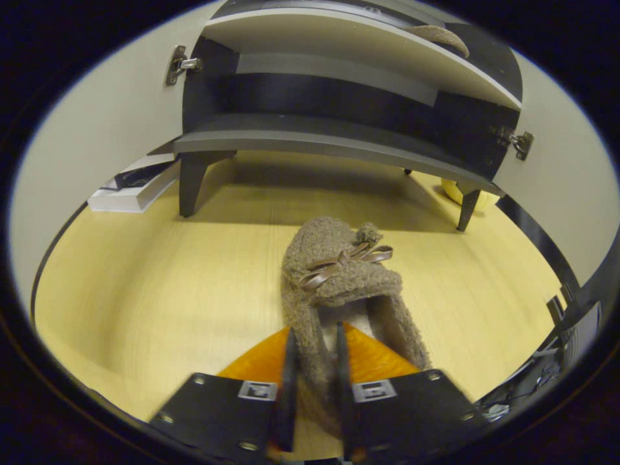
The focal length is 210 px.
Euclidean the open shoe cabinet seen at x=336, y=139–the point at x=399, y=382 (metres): 0.245
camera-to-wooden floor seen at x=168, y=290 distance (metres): 0.171
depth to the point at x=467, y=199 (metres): 0.291
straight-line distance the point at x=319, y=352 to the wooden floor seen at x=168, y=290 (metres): 0.165
